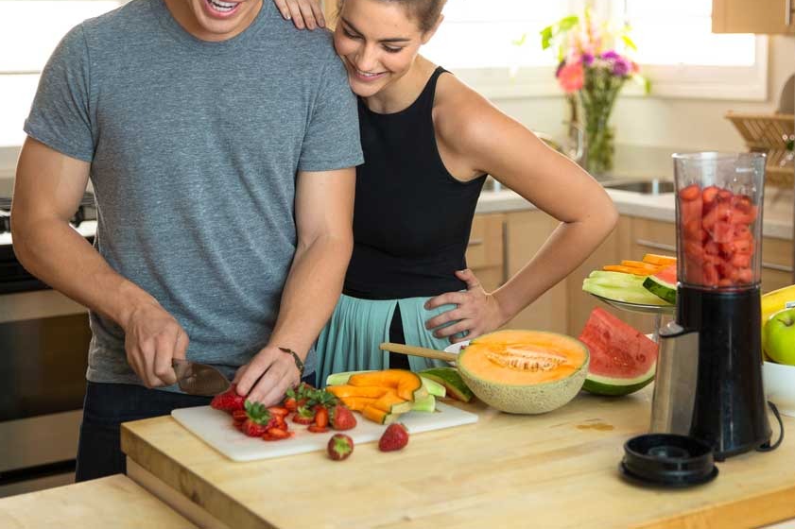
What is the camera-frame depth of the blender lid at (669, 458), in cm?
136.1
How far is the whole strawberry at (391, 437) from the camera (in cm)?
144.6
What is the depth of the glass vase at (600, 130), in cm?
478.9
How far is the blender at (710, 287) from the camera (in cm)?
147.0
